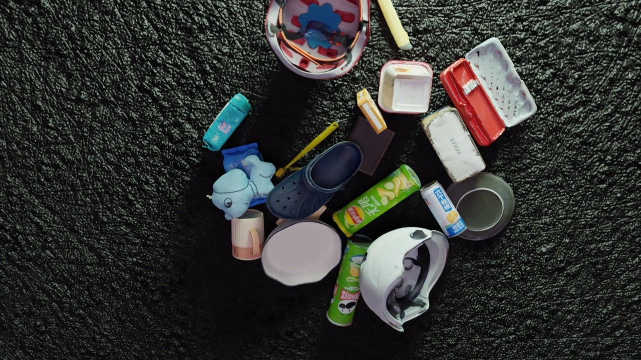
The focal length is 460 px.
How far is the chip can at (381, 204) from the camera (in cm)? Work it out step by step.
Edge pixels: (338, 227), (415, 173)
True span across the line of sight ≈ 22.6 cm
Span in the image = √((415 - 338)² + (227 - 173)²) = 94 px
Distance from the camera = focal length × true span / span in the image = 460 × 22.6 / 94 = 110.6 cm
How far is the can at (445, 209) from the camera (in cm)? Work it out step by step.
Edge pixels: (427, 184), (458, 234)
True span across the line of sight ≈ 14.3 cm
Span in the image = √((458 - 427)² + (234 - 184)²) = 59 px
Distance from the camera = focal length × true span / span in the image = 460 × 14.3 / 59 = 111.5 cm
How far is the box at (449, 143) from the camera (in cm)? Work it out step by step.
Edge pixels: (435, 111), (471, 176)
True span across the line of sight ≈ 17.2 cm
Span in the image = √((471 - 435)² + (176 - 111)²) = 74 px
Distance from the camera = focal length × true span / span in the image = 460 × 17.2 / 74 = 106.9 cm
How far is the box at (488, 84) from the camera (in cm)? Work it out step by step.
Edge pixels: (467, 52), (511, 126)
True span across the line of sight ≈ 19.3 cm
Span in the image = √((511 - 467)² + (126 - 52)²) = 86 px
Distance from the camera = focal length × true span / span in the image = 460 × 19.3 / 86 = 103.2 cm
